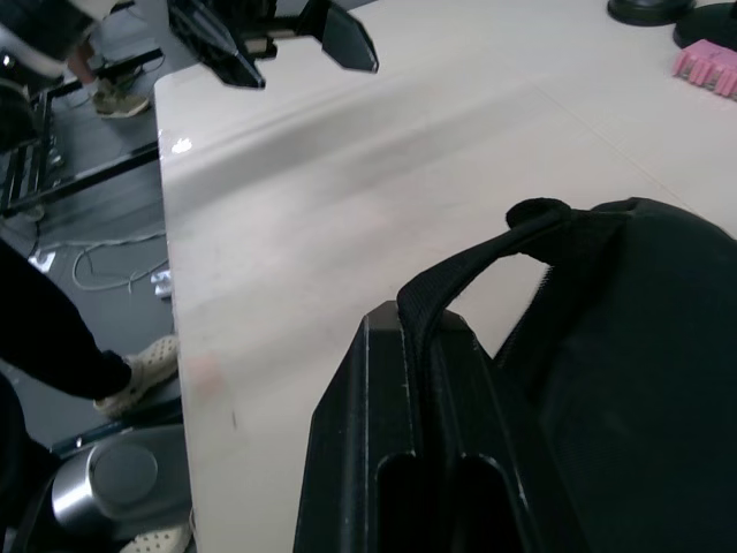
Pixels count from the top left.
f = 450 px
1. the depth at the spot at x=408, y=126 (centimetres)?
43.1 cm
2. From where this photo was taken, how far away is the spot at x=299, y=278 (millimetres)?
337 mm
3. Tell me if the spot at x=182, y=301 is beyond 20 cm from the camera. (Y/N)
Y
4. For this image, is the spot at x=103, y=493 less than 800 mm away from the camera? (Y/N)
Y
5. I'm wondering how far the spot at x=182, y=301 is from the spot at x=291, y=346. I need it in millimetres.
101 mm
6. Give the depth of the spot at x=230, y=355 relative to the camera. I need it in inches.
12.0 in
